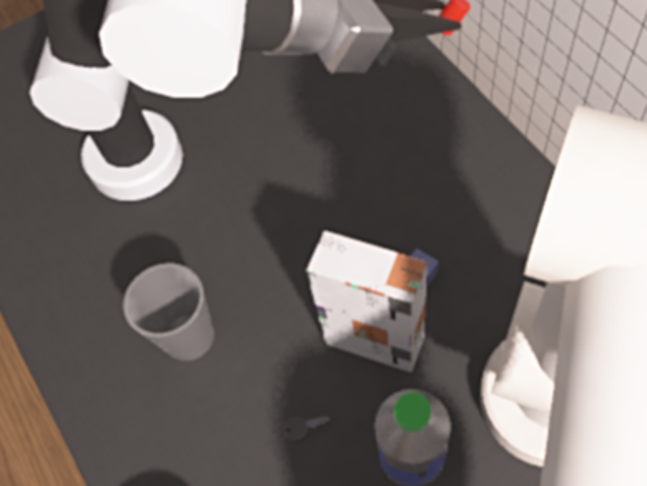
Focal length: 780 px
Depth to the spot at (x=563, y=172), please.
40 centimeters

How far is the box at (x=370, y=300) to the cup at (x=170, y=308)?
26 centimeters

What's the camera's distance to the spot at (x=646, y=130)?
41 centimeters

Going by depth from the camera, is the cup at (x=170, y=308) the nearer one relative to the bottle at (x=413, y=438)? (Y/N)
N

What's the distance to the spot at (x=469, y=445) from the camera position?
75 centimeters

I want to know how far the box at (x=370, y=300) is from the camera.
67 centimeters

Depth of the spot at (x=544, y=333) from the viewer?
57 centimeters

Could you tell me how far apart the spot at (x=646, y=130) and the bottle at (x=413, y=438) really are?
33 centimeters

